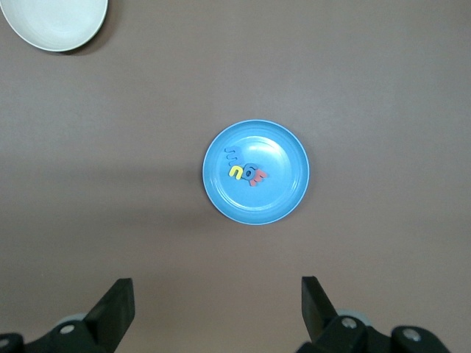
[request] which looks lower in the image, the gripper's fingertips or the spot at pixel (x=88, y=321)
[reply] The spot at pixel (x=88, y=321).
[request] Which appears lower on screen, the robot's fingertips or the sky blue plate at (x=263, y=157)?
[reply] The robot's fingertips.
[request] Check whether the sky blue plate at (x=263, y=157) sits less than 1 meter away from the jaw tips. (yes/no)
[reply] Yes.
